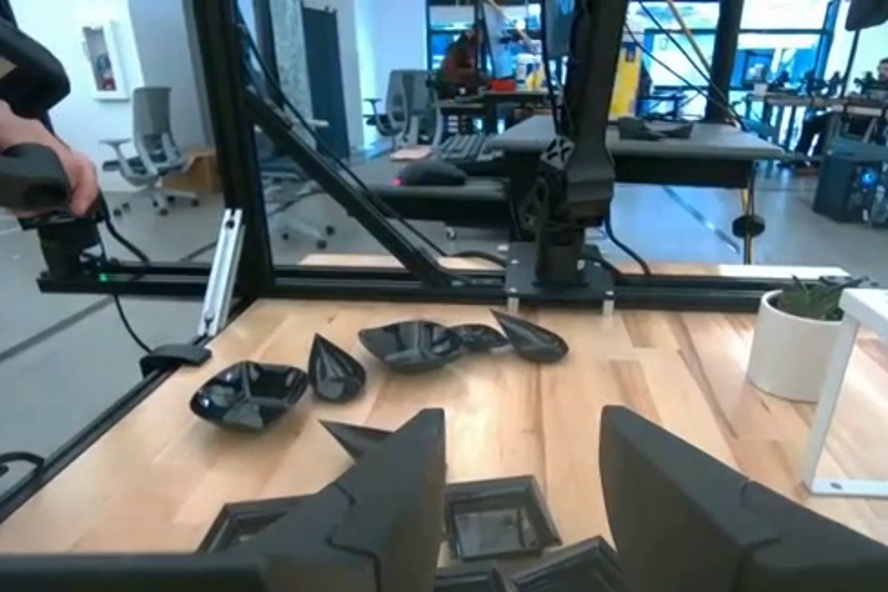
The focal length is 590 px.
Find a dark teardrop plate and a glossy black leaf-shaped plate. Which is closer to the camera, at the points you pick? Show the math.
Dark teardrop plate: pixel (338, 374), depth ≈ 50.8 cm
Glossy black leaf-shaped plate: pixel (246, 398), depth ≈ 45.9 cm
Comparison: 45.9 < 50.8
Closer to the camera: glossy black leaf-shaped plate
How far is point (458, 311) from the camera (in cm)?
67.3
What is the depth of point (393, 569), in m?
0.062
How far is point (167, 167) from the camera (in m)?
4.328
